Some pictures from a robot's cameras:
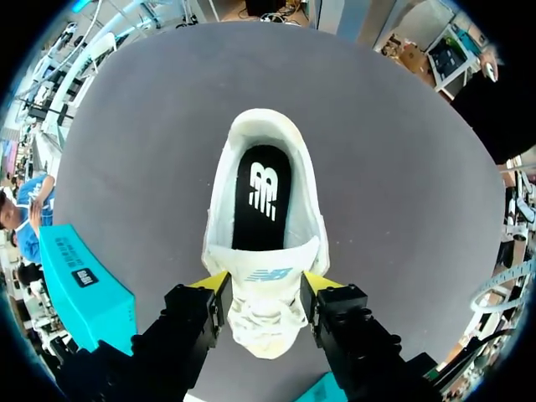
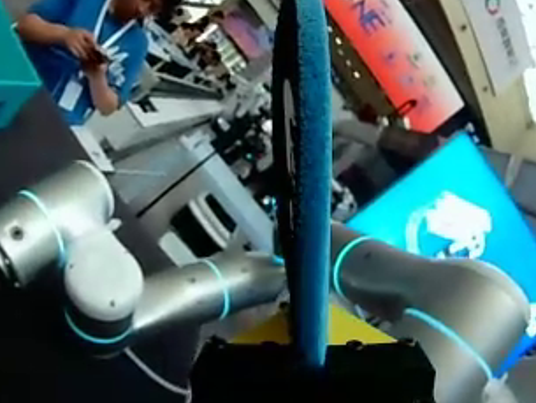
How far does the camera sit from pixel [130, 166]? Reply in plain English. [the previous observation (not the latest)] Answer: From where the picture was taken, pixel [130, 166] is about 25.1 cm away.
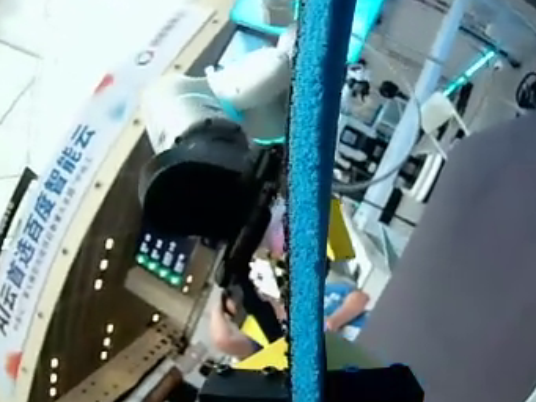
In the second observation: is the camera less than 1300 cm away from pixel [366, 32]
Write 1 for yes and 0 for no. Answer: 1
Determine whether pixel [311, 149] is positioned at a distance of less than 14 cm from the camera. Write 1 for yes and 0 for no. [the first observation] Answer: 0
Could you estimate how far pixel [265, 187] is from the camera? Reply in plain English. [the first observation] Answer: Relative to the camera, pixel [265, 187] sits at a depth of 18.5 cm.
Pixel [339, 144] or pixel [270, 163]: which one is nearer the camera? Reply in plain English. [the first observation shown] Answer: For pixel [339, 144] versus pixel [270, 163], closer to the camera is pixel [270, 163].
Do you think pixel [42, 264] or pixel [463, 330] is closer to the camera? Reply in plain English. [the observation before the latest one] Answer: Between pixel [42, 264] and pixel [463, 330], the one that comes first in depth is pixel [463, 330].
